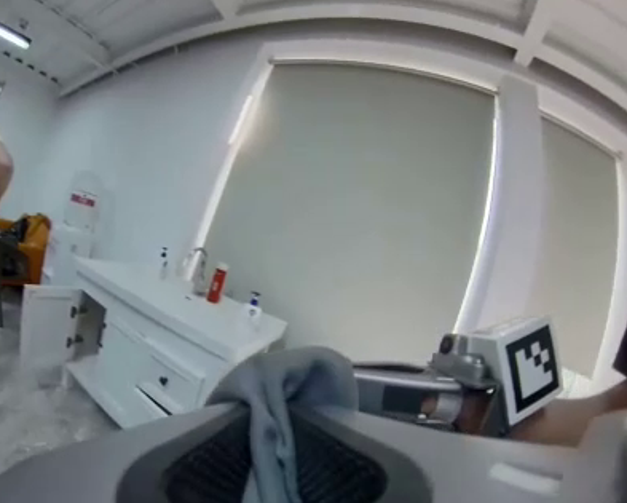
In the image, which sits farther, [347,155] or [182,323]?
[347,155]

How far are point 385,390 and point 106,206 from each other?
234.5cm

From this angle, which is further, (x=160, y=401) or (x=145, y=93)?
(x=145, y=93)

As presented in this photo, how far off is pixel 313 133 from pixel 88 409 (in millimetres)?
2052

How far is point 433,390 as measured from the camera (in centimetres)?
15.1

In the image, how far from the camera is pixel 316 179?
1.390m

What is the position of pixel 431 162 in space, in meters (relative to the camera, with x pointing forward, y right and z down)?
(1.290, 0.654, -0.495)

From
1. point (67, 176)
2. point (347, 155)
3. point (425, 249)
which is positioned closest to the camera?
point (425, 249)

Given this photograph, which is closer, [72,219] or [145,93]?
[72,219]

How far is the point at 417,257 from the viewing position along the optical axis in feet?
3.959

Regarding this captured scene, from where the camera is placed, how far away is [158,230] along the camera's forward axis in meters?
1.409

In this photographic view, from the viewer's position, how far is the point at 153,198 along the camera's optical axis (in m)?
1.472

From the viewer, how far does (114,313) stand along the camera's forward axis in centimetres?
74.5

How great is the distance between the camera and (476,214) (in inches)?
47.08

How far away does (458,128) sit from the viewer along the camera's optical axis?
1.298m

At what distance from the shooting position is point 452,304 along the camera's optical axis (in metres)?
1.131

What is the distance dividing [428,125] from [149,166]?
1.916 m

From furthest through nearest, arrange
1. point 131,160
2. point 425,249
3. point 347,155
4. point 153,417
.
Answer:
point 131,160, point 347,155, point 425,249, point 153,417

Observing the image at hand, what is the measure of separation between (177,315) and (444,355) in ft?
2.585

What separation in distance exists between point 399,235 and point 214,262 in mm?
1078

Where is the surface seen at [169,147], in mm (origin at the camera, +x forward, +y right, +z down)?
(1533, -1019, -810)

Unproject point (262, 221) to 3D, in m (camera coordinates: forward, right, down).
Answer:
(1.402, -0.296, -0.184)

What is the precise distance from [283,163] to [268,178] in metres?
0.124
